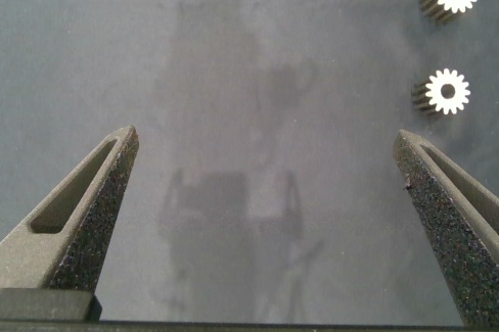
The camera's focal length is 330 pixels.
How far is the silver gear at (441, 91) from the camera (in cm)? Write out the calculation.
True size ≈ 3.5 cm
Opposite edges: (441, 72), (441, 109)
Apparent size = 109 - 72 = 37 px
Distance from the camera = focal length × true size / apparent size = 330 × 3.5 / 37 = 31.2 cm
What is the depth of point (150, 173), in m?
0.312
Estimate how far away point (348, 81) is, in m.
0.324
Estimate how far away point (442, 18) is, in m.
0.326
